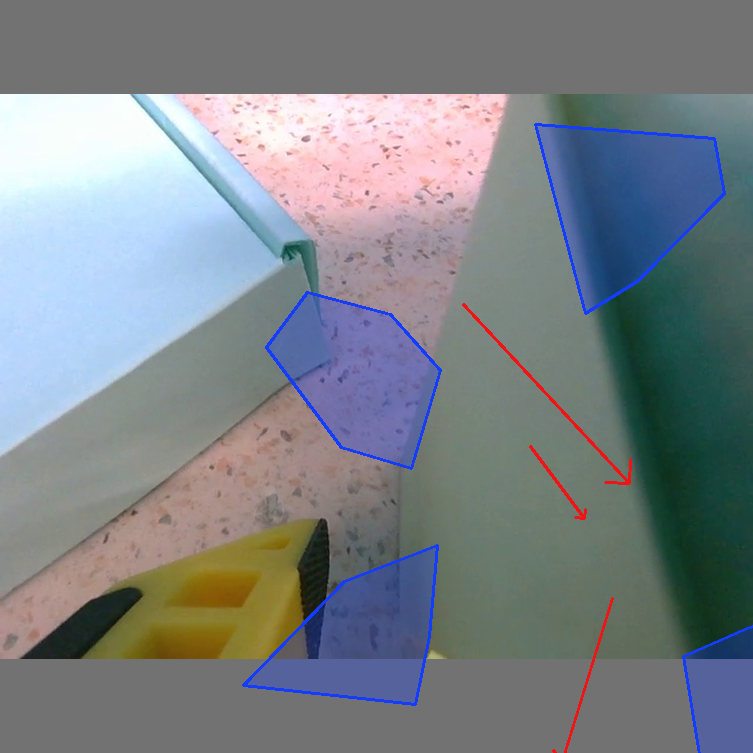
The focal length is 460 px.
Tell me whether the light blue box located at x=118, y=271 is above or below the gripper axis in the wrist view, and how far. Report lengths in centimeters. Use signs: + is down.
-5.1
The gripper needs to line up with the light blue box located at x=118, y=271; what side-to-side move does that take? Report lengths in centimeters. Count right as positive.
-5.1
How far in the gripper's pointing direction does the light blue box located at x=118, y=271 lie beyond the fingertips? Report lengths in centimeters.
1.9
